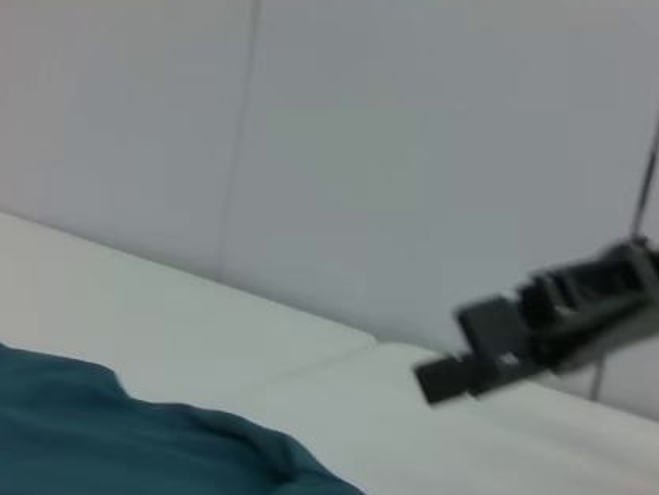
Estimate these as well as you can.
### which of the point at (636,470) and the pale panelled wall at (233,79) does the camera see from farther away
the pale panelled wall at (233,79)

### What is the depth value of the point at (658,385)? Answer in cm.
81.8 centimetres

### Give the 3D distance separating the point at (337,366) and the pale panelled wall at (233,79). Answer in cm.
34.2 centimetres

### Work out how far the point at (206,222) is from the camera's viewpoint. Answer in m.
1.007 metres

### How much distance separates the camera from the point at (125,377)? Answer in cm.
66.3 centimetres

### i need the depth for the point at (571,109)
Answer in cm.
82.8 centimetres

